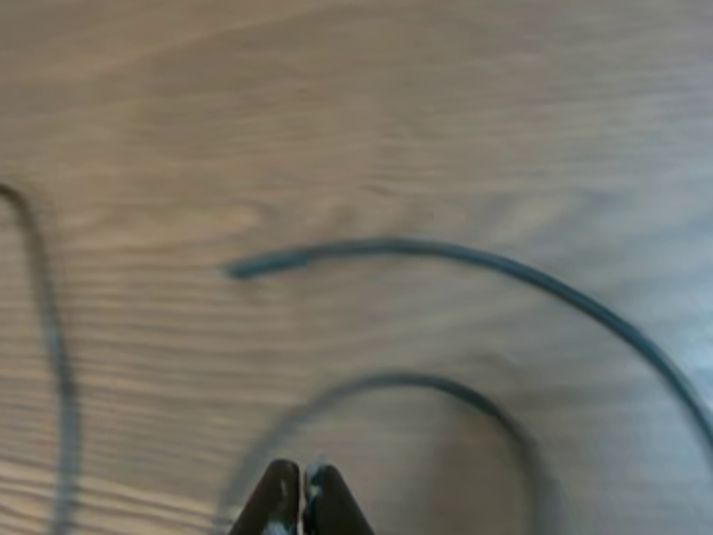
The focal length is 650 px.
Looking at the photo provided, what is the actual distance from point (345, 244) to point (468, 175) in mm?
54

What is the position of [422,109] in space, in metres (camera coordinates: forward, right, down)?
(0.258, 0.026, -0.062)

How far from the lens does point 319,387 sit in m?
0.248

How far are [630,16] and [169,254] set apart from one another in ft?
0.682

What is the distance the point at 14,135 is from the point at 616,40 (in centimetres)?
30.3

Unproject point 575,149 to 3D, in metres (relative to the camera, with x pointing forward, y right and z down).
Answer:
(0.234, 0.077, -0.042)

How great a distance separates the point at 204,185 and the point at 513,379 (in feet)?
0.518

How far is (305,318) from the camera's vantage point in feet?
0.843

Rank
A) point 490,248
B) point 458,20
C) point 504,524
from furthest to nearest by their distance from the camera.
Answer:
1. point 458,20
2. point 490,248
3. point 504,524

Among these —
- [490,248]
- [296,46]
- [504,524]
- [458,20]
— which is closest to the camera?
[504,524]

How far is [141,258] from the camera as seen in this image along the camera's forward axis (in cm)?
29.3

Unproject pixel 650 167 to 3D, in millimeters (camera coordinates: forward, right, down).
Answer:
(224, 99, -34)

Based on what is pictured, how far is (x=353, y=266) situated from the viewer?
25.4cm

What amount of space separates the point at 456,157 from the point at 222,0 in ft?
0.486

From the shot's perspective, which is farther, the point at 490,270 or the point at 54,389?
the point at 54,389

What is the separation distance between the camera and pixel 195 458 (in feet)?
0.856

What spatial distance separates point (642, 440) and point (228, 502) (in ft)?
0.499

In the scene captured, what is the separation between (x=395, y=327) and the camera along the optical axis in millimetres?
243

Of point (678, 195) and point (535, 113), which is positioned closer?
point (678, 195)

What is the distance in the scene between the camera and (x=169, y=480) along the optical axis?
26.3cm

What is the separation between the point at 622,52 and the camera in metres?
0.235

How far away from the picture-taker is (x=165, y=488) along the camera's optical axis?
10.35 inches

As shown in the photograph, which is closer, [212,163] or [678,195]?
[678,195]
